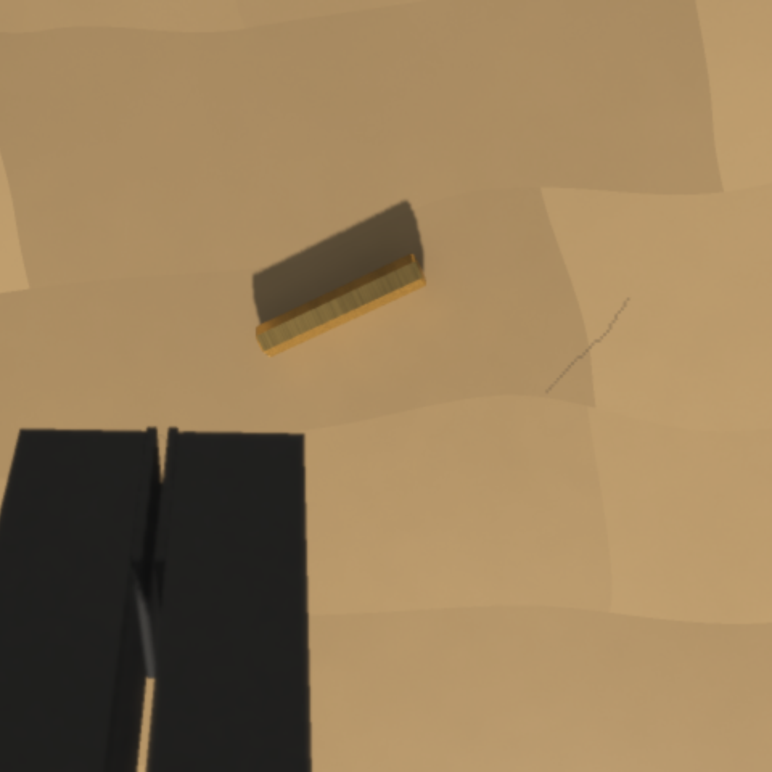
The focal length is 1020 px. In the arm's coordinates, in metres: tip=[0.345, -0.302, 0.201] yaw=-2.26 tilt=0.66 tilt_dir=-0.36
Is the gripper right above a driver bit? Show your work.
Driver bit: at (341, 306)
Going straight down, the gripper lands at: (372, 329)
Error right in the picture ≈ -0.006 m
Error up in the picture ≈ 0.006 m
Picture right, in the arm's axes = (cos(yaw), sin(yaw)) = (cos(-2.26), sin(-2.26)) = (-0.636, -0.772)
Picture up, in the arm's axes = (-sin(yaw), cos(yaw)) = (0.772, -0.636)
Move = error right × picture right + error up × picture up = -0.006 × (-0.636, -0.772) + 0.006 × (0.772, -0.636) = (0.008, 0.001) m
Target = tip + move = (0.345, -0.302) + (0.008, 0.001) = (0.353, -0.301) m
Distance to move = √(0.008² + 0.001²) = 0.008 m
Lined up (within 0.02 m)? 0.008 < 0.02, so yes
